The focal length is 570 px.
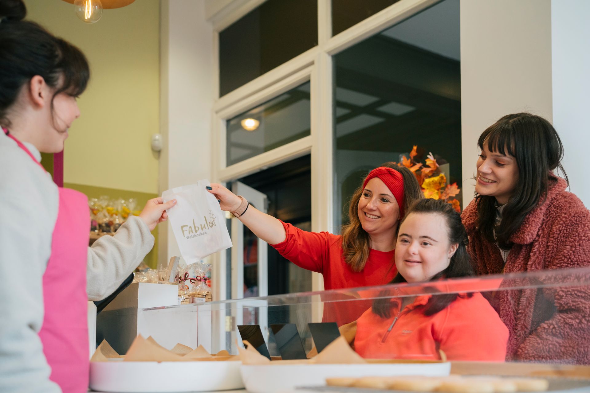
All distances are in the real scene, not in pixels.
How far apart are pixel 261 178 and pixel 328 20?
136 cm

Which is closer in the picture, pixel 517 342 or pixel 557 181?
pixel 517 342

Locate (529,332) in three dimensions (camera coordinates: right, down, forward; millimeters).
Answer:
(400, 233, 964)

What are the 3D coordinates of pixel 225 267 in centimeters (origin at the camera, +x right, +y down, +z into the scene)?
(-57, 58, 459)

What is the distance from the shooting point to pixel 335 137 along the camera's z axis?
3.72 meters

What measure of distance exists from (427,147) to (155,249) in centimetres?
248

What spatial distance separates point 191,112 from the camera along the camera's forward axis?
4.73 m

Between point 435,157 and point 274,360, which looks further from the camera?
point 435,157

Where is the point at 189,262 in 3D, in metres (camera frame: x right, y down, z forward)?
(-0.32, 0.20, 1.70)

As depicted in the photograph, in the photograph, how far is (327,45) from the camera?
379 centimetres

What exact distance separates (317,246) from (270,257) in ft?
7.79

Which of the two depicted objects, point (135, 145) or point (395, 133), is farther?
point (135, 145)

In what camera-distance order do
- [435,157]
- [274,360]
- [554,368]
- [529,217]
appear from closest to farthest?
[554,368] → [274,360] → [529,217] → [435,157]

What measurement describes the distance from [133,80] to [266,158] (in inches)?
54.5

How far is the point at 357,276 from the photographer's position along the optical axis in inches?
83.6

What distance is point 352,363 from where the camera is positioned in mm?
870

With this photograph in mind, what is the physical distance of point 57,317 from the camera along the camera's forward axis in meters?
0.91

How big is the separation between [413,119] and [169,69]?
2338 mm

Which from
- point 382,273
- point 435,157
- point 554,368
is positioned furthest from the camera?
point 435,157

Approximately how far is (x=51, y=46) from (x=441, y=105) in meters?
2.37

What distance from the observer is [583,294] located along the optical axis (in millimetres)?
869

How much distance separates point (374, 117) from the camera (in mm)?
3457

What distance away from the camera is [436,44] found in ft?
10.1
